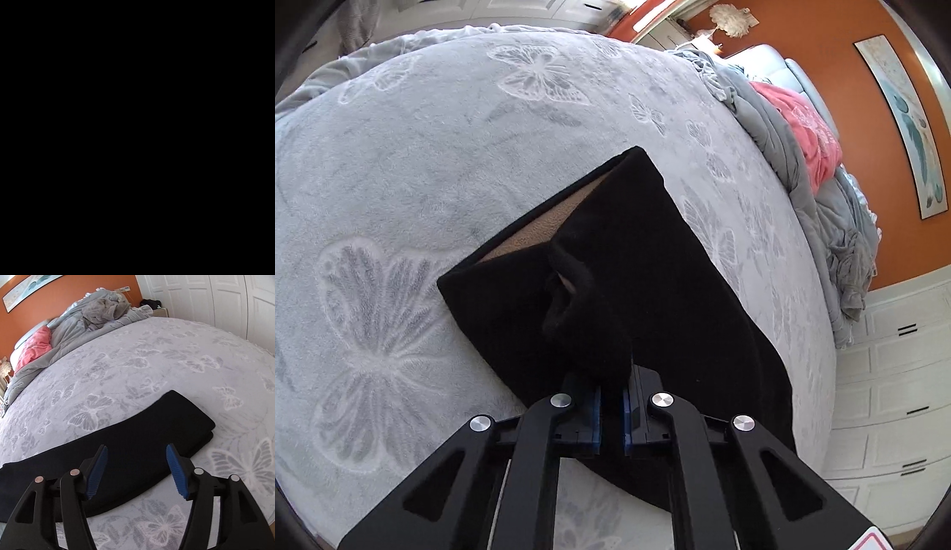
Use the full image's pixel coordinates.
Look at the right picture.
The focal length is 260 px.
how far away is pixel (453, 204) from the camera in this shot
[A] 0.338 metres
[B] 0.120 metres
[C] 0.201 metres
B
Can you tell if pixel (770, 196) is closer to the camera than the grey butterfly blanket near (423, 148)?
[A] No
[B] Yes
A
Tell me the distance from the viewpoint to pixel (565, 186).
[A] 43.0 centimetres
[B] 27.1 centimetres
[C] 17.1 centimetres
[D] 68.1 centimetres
C
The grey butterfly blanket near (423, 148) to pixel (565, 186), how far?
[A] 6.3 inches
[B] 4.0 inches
B
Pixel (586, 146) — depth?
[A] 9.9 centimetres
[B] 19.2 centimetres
B
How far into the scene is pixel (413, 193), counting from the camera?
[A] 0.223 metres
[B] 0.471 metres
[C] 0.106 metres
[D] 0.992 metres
C
